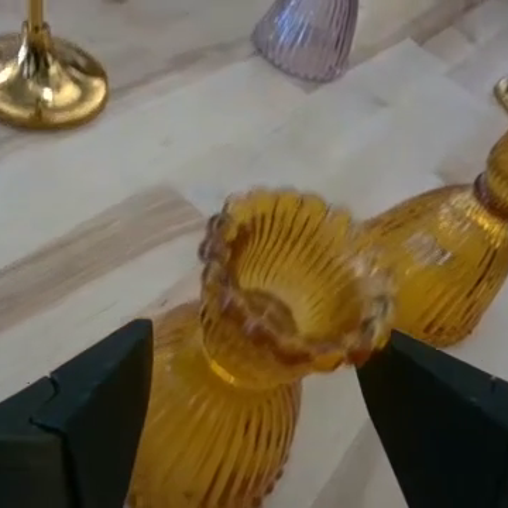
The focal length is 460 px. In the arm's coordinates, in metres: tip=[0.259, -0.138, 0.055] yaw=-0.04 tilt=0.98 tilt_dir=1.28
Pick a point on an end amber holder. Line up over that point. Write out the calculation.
End amber holder: pixel (227, 449)
Going straight down, the gripper lands at: (178, 408)
Offset right in the image ≈ -0.001 m
Offset up in the image ≈ -0.022 m
Image right, in the arm's axes = (cos(yaw), sin(yaw)) = (cos(-0.04), sin(-0.04)) = (0.999, -0.040)
Image up, in the arm's axes = (-sin(yaw), cos(yaw)) = (0.040, 0.999)
Move = offset right × image right + offset up × image up = -0.001 × (0.999, -0.040) + (-0.022) × (0.040, 0.999) = (-0.002, -0.022) m
Target = tip + move = (0.259, -0.138) + (-0.002, -0.022) = (0.257, -0.160) m
Distance to move = √((-0.002)² + (-0.022)²) = 0.022 m
Lined up before moving (within 0.02 m)? 0.022 ≥ 0.02, so no
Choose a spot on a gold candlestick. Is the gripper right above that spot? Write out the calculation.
Gold candlestick: pixel (33, 78)
Going straight down, the gripper lands at: (178, 408)
Offset right in the image ≈ -0.079 m
Offset up in the image ≈ 0.141 m
Image right, in the arm's axes = (cos(yaw), sin(yaw)) = (cos(-0.04), sin(-0.04)) = (0.999, -0.040)
Image up, in the arm's axes = (-sin(yaw), cos(yaw)) = (0.040, 0.999)
Move = offset right × image right + offset up × image up = -0.079 × (0.999, -0.040) + 0.141 × (0.040, 0.999) = (-0.073, 0.144) m
Target = tip + move = (0.259, -0.138) + (-0.073, 0.144) = (0.186, 0.006) m
Distance to move = √((-0.073)² + 0.144²) = 0.161 m
Lined up (within 0.02 m)? 0.161 ≥ 0.02, so no
